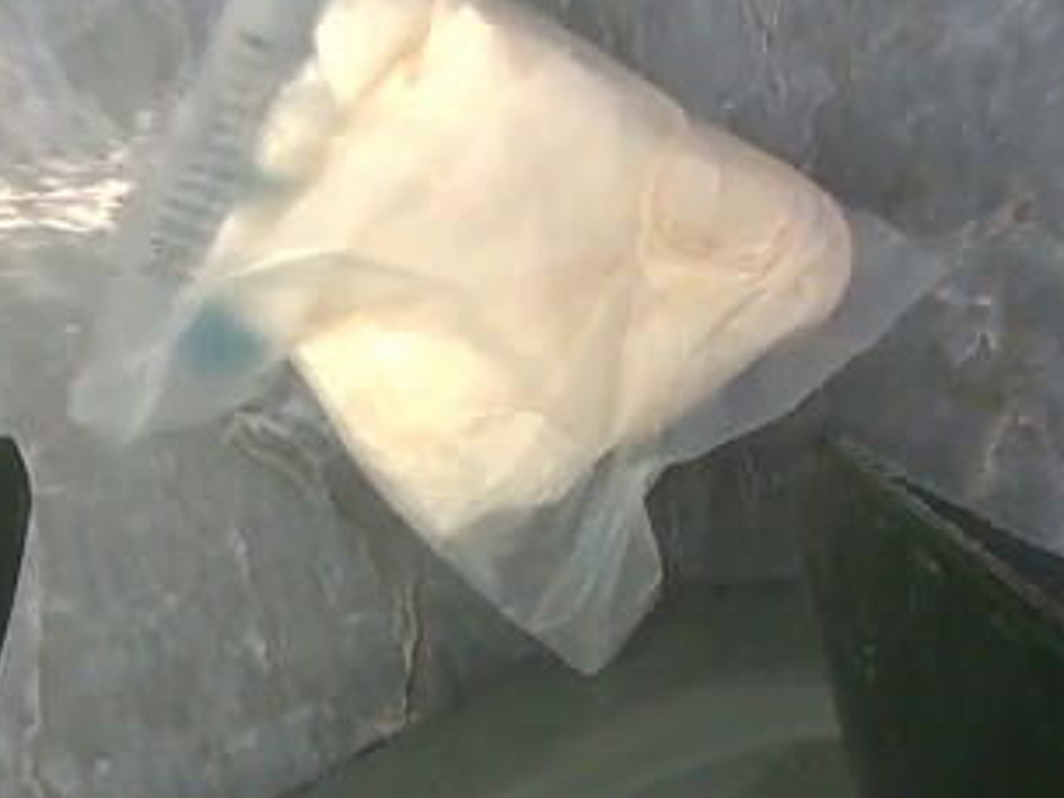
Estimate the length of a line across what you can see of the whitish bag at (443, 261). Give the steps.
Real span ~ 10.8 cm
Edge pixels: (174, 130), (765, 419)
Span in pixels = sqrt((765 - 174)**2 + (419 - 130)**2) = 658 px
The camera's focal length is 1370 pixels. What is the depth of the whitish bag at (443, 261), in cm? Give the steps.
Depth = focal length * real span / span in pixels = 1370 * 10.8 / 658 = 22.5 cm
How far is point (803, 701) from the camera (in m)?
0.19
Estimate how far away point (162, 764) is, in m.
0.27
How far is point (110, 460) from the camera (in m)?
0.25
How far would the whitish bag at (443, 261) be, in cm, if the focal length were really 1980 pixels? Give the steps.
Depth = focal length * real span / span in pixels = 1980 * 10.8 / 658 = 32.5 cm
